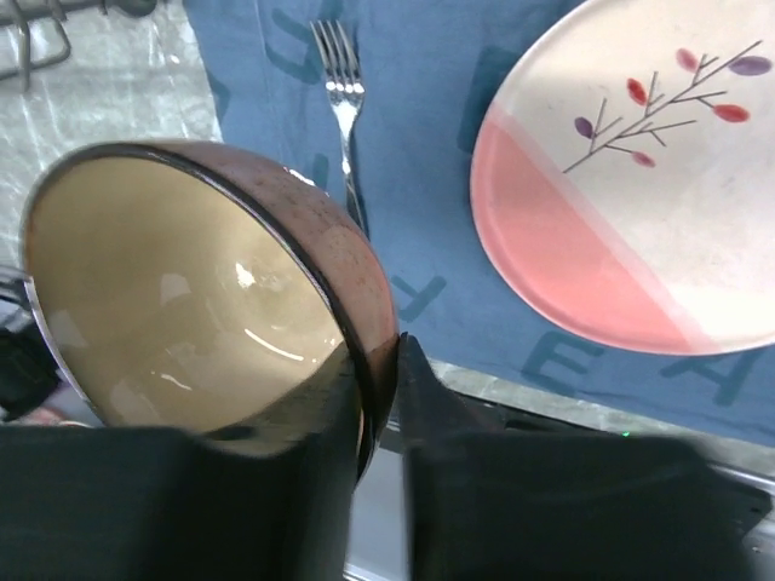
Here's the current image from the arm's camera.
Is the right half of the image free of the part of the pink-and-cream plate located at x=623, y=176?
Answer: No.
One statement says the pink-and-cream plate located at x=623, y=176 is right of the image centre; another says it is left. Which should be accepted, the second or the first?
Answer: The first.
